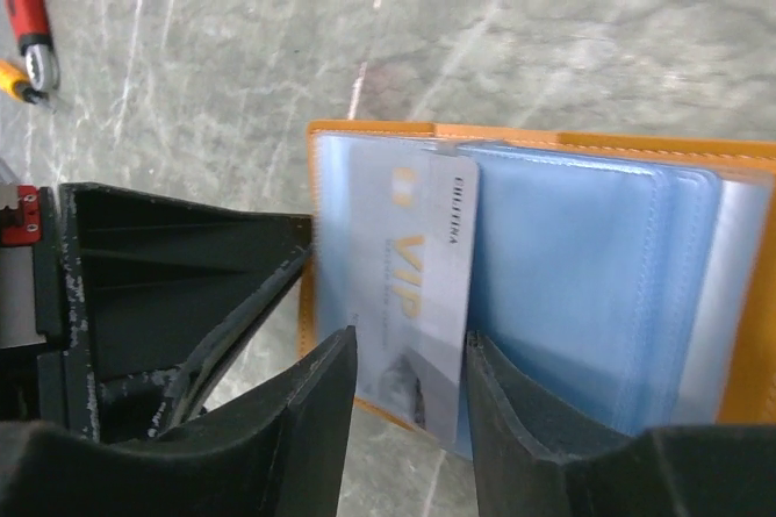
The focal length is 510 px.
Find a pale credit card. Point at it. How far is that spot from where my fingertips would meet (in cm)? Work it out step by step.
Where the fingertips would meet: at (409, 340), depth ≈ 14.9 cm
Pale credit card: at (414, 185), depth ≈ 14.4 cm
Ahead = object depth − fingertip depth = 14.4 − 14.9 = -0.5 cm
Right of the fingertips ≈ 0.2 cm
Down from the fingertips ≈ -4.5 cm
Total distance = √(ahead² + right² + down²) = √((-0.5)² + 0.2² + (-4.5)²) = 4.5 cm
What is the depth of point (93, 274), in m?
0.136
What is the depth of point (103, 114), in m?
0.313
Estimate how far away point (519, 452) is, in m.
0.064
